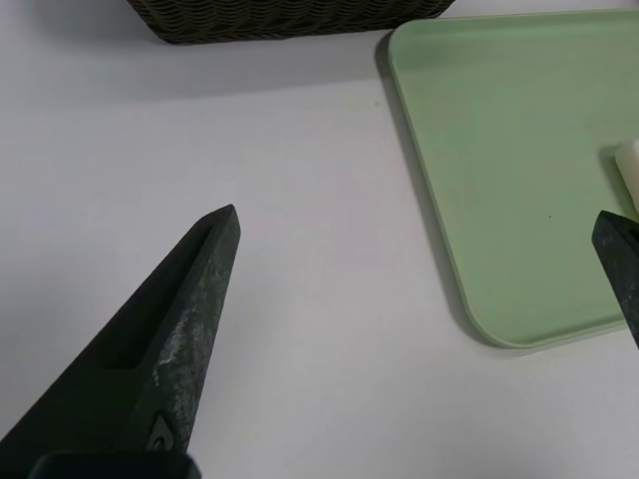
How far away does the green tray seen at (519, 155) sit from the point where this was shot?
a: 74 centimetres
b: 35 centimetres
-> b
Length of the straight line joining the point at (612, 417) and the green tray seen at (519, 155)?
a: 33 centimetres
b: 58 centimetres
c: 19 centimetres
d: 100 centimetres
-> c
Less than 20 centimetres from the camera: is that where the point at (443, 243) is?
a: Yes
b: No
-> b
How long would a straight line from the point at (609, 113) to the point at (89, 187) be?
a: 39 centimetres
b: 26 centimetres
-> a
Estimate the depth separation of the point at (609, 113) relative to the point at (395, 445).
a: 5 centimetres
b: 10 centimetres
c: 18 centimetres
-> b
